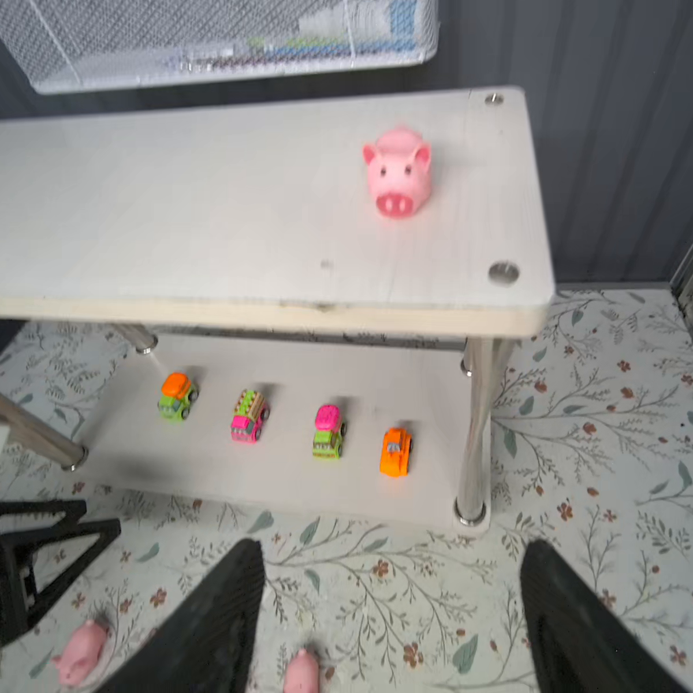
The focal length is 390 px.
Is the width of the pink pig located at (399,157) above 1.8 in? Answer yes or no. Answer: No.
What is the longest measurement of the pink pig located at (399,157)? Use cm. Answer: It's about 4.2 cm long.
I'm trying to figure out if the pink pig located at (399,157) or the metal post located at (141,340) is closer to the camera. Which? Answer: Closer: the pink pig
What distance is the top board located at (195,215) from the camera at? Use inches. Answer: Around 8.5 in.
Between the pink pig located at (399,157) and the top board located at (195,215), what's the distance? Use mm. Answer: Estimated: 119 mm.
